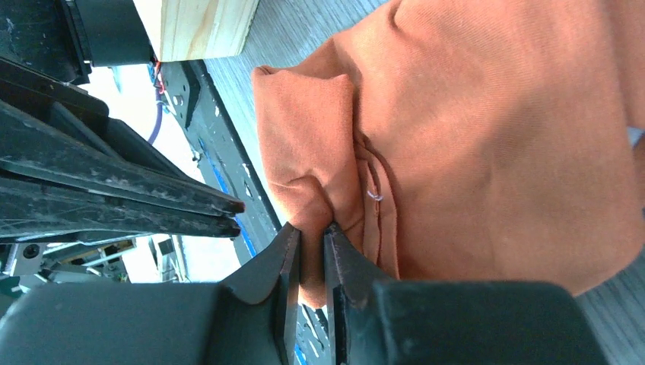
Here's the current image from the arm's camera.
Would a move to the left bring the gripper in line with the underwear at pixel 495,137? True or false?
false
